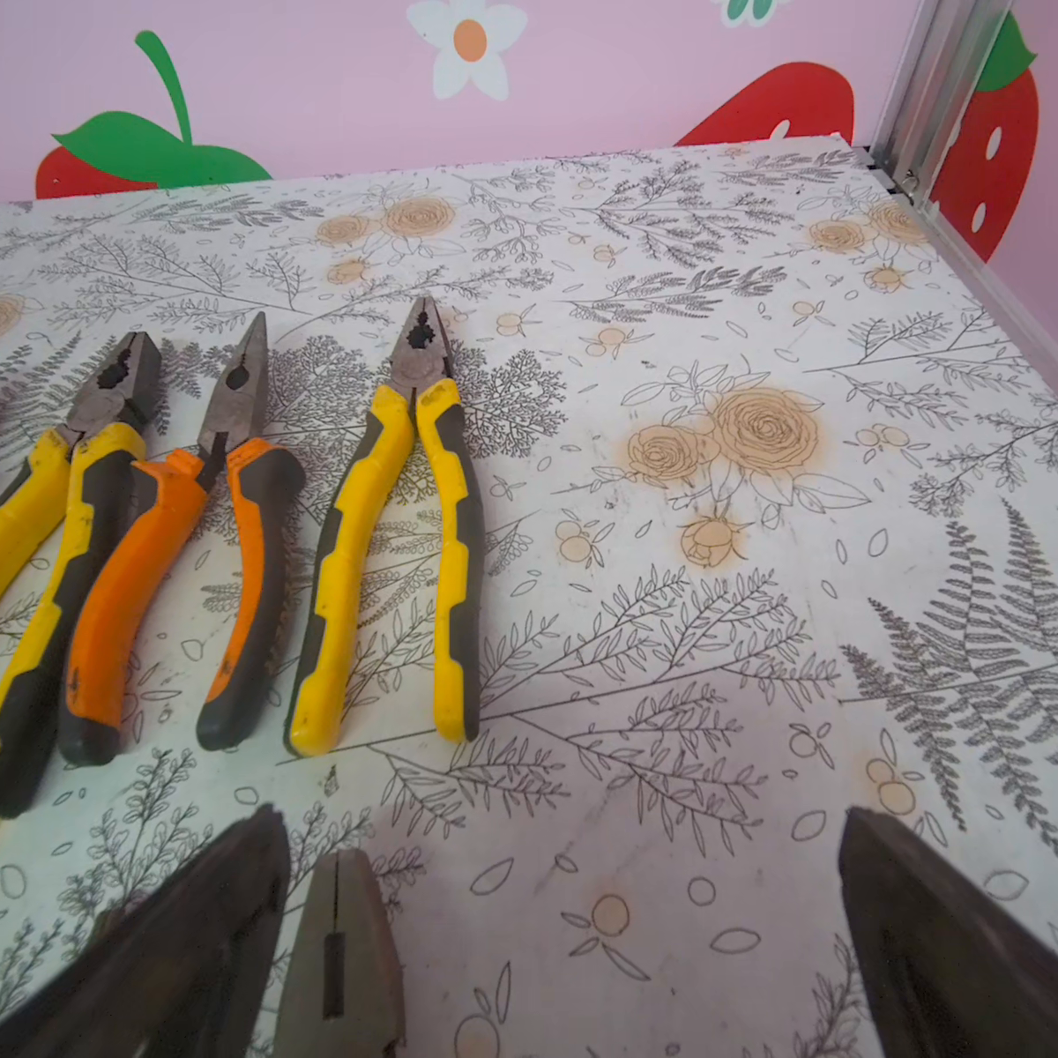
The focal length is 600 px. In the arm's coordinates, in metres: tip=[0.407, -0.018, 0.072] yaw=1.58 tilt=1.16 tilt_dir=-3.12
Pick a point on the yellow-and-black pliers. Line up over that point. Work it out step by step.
Yellow-and-black pliers: at (71, 479)
Going straight down, the gripper lands at: (565, 916)
Offset right in the picture ≈ -0.167 m
Offset up in the picture ≈ 0.115 m
Picture right, in the arm's axes = (cos(yaw), sin(yaw)) = (cos(1.58), sin(1.58)) = (-0.009, 1.000)
Picture up, in the arm's axes = (-sin(yaw), cos(yaw)) = (-1.000, -0.009)
Move = offset right × picture right + offset up × picture up = -0.167 × (-0.009, 1.000) + 0.115 × (-1.000, -0.009) = (-0.113, -0.168) m
Goal = tip + move = (0.407, -0.018) + (-0.113, -0.168) = (0.294, -0.186) m
Distance to move = √((-0.113)² + (-0.168)²) = 0.202 m
Lined up before moving (within 0.02 m)? 0.202 ≥ 0.02, so no
